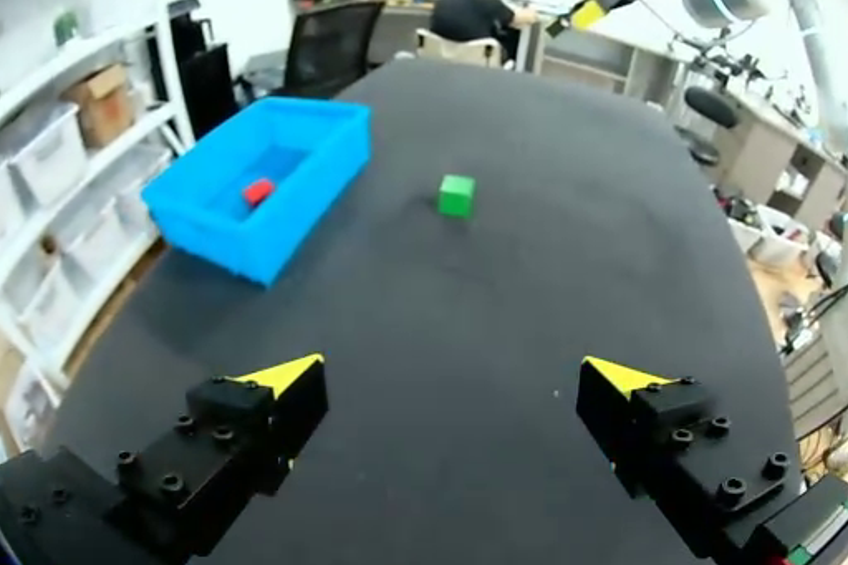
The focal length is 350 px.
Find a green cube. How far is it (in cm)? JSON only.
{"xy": [457, 188], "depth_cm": 34.8}
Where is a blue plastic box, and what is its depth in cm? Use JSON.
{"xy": [202, 212], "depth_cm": 22.9}
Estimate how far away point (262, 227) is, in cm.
24.3
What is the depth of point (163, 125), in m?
1.086
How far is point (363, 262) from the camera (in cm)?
30.0
